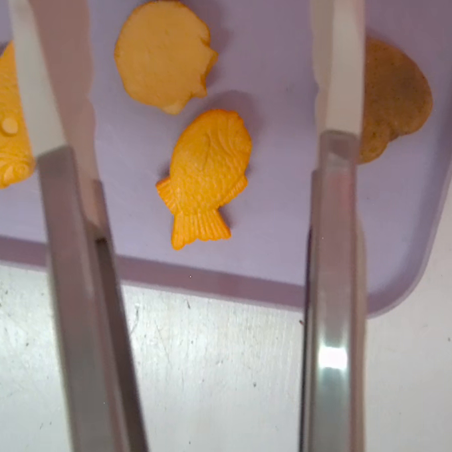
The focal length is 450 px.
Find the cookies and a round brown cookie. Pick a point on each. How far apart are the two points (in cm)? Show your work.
Cookies: at (165, 55), depth ≈ 19.6 cm
Round brown cookie: at (394, 100), depth ≈ 21.0 cm
Gap across the image ≈ 10.7 cm
Depth gap = 21.0 − 19.6 = 1.4 cm
Straight-line distance = √(gap across the image² + depth gap²) = √(10.7² + 1.4²) = 10.8 cm
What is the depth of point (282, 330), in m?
0.244
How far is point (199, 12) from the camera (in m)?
0.206
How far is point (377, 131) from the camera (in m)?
0.213
